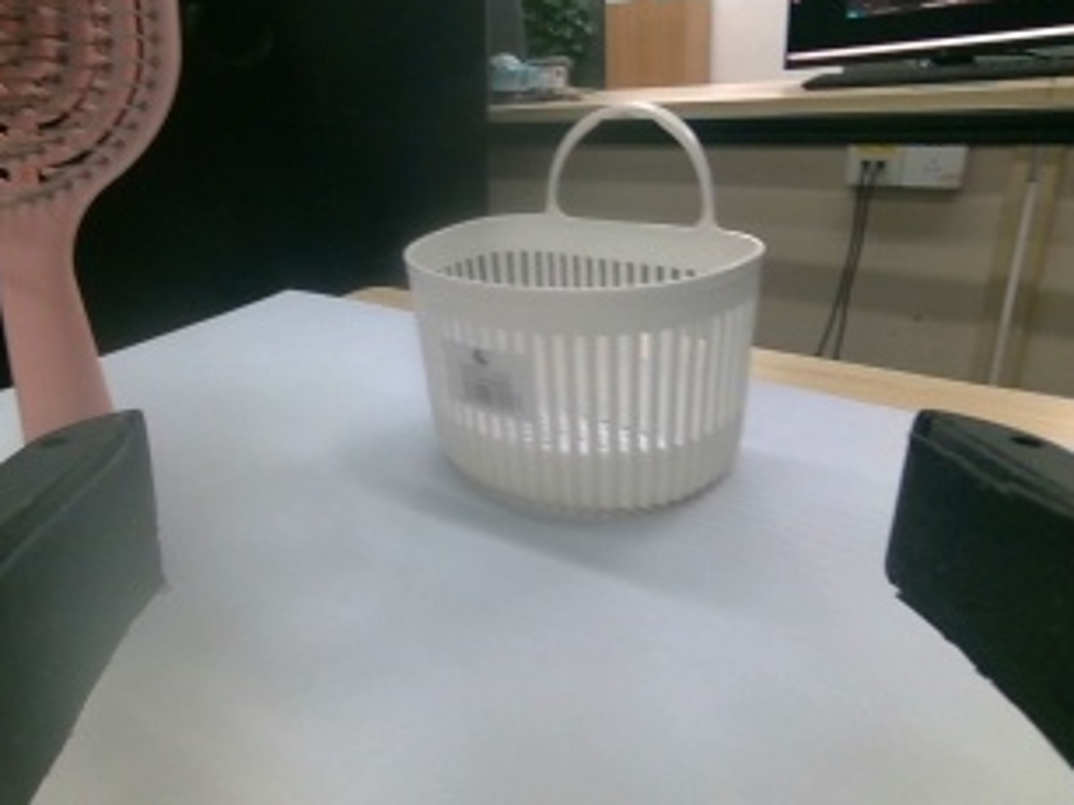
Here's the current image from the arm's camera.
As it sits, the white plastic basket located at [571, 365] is 0.099 m tall.
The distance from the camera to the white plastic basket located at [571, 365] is 0.289 m.
